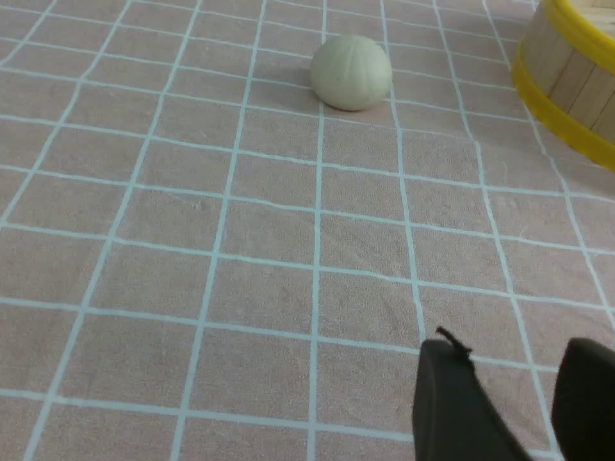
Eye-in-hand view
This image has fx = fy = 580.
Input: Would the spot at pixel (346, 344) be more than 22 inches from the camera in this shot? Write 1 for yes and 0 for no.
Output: 0
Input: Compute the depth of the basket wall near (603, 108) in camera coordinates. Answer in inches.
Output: 14.1
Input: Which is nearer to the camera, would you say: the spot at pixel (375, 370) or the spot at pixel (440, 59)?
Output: spot at pixel (375, 370)
